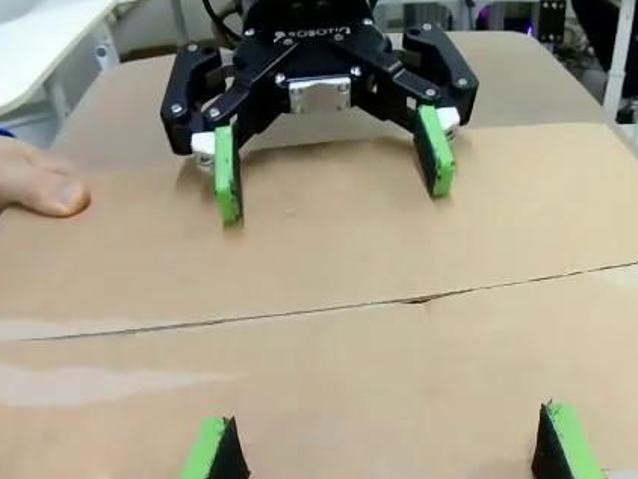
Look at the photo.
camera proximity the surface at (109, 259) vs the lid located at (362, 343) = the lid located at (362, 343)
more distant of the surface at (526, 5) / the surface at (268, 463) = the surface at (526, 5)
depth at the surface at (182, 153) = 25.5 cm
camera range to the surface at (605, 95) = 193.6 cm
larger camera distance the surface at (484, 203) or the surface at (463, 440) = the surface at (484, 203)
3D distance between the lid located at (362, 343) and the surface at (526, 5) = 180.0 cm
the surface at (484, 203) / the surface at (605, 95) distance = 208.5 cm
